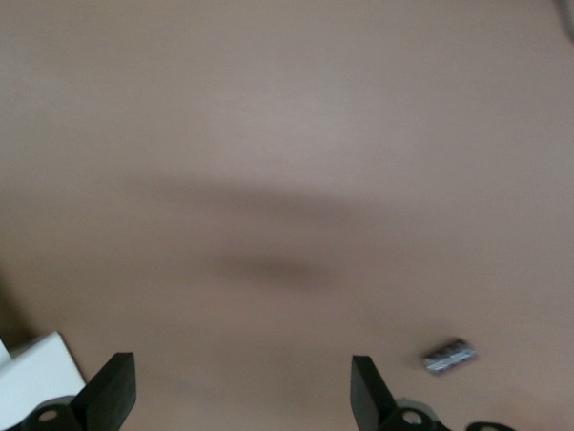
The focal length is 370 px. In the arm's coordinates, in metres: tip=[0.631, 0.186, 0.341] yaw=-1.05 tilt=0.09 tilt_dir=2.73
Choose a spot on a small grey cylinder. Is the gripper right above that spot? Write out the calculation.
Small grey cylinder: at (448, 356)
Where the gripper would land: (279, 231)
Offset right in the picture: about 0.233 m
Offset up in the picture: about -0.171 m
Picture right, in the arm's axes = (cos(yaw), sin(yaw)) = (cos(-1.05), sin(-1.05)) = (0.498, -0.867)
Picture up, in the arm's axes = (-sin(yaw), cos(yaw)) = (0.867, 0.498)
Move = offset right * picture right + offset up * picture up = 0.233 * (0.498, -0.867) + (-0.171) * (0.867, 0.498) = (-0.032, -0.287) m
Goal = tip + move = (0.631, 0.186) + (-0.032, -0.287) = (0.599, -0.101) m
Length of the move = sqrt((-0.032)^2 + (-0.287)^2) = 0.289 m
Lined up (within 0.02 m)? 0.289 >= 0.02, so no
